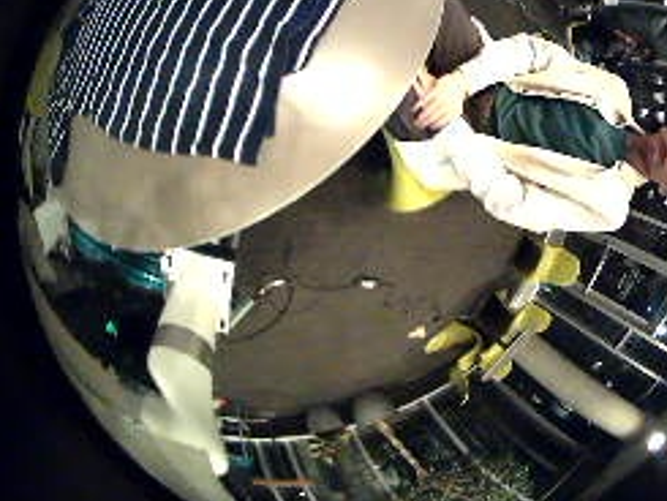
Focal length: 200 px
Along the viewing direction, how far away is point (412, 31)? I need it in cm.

16.2 centimeters

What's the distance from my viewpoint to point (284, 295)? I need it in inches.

53.5 inches

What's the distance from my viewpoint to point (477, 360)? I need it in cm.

236.8 centimeters

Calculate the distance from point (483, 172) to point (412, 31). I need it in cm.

36.8 centimeters

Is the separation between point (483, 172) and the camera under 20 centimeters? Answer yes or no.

no

